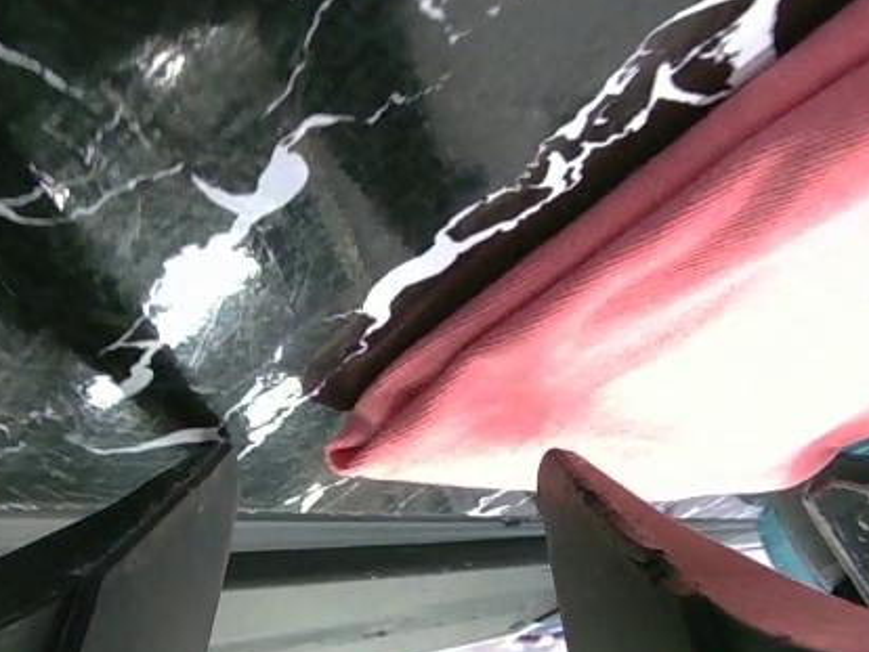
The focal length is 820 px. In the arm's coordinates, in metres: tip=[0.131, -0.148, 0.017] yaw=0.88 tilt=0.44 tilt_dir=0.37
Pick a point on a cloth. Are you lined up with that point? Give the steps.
Cloth: at (834, 261)
Spot straight below the gripper: (381, 459)
Gap right in the picture ≈ 0.083 m
Gap up in the picture ≈ 0.025 m
Picture right, in the arm's axes = (cos(yaw), sin(yaw)) = (cos(0.88), sin(0.88)) = (0.637, 0.771)
Picture up, in the arm's axes = (-sin(yaw), cos(yaw)) = (-0.771, 0.637)
Move = gap right × picture right + gap up × picture up = 0.083 × (0.637, 0.771) + 0.025 × (-0.771, 0.637) = (0.034, 0.080) m
Goal = tip + move = (0.131, -0.148) + (0.034, 0.080) = (0.165, -0.068) m
Distance to move = √(0.034² + 0.080²) = 0.087 m
Lined up (within 0.02 m)? 0.087 ≥ 0.02, so no
